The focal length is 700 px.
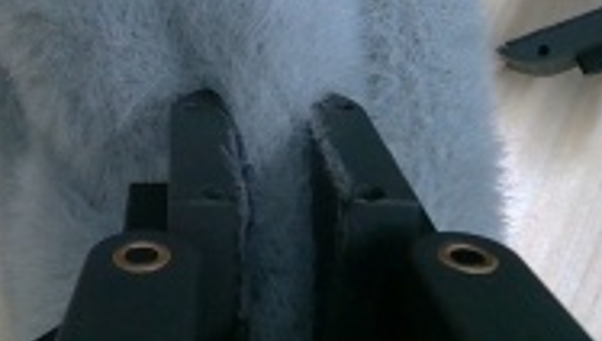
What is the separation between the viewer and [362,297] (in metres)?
0.085

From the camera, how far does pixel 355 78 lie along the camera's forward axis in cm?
13.2

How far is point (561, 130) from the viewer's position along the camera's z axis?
0.221 m

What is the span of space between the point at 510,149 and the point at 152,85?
13.5cm

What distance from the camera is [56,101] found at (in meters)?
0.110

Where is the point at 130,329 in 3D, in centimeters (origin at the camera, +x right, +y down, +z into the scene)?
(-1.5, 1.4, 6.2)

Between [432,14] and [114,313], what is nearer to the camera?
[114,313]

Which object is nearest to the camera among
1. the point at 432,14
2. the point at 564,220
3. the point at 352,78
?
the point at 352,78

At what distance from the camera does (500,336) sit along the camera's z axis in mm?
65

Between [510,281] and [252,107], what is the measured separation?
48 mm

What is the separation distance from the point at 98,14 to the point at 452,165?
0.072 meters

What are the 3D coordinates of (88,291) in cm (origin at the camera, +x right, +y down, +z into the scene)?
(-2.1, 1.2, 6.7)

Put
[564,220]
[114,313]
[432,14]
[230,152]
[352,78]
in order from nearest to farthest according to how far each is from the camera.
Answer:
[114,313]
[230,152]
[352,78]
[432,14]
[564,220]

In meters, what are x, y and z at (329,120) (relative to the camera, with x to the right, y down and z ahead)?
(0.004, -0.007, 0.103)

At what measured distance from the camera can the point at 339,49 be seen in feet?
0.414

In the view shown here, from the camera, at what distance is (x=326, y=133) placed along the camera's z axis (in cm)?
9.7

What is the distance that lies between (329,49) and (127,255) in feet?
0.205

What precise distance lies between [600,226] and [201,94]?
0.150 metres

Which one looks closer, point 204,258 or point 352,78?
point 204,258

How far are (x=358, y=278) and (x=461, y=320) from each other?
1.9 centimetres

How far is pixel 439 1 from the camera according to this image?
0.527 ft

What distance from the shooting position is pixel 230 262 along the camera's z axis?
0.266 feet
